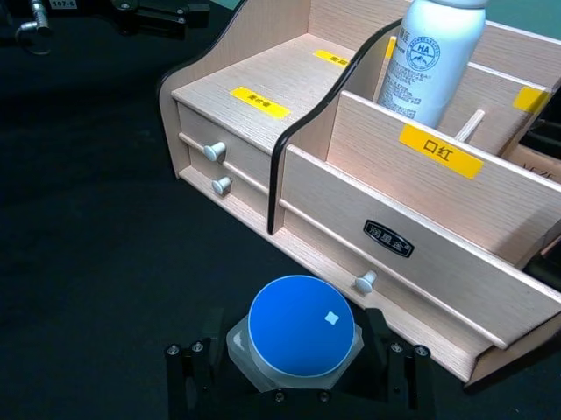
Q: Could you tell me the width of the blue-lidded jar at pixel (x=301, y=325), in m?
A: 0.055 m
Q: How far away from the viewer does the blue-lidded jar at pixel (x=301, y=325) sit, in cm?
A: 17.1 cm
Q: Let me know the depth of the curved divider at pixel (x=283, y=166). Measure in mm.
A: 221 mm
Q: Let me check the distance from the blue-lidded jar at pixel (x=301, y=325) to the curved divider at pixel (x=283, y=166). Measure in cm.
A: 9.9 cm
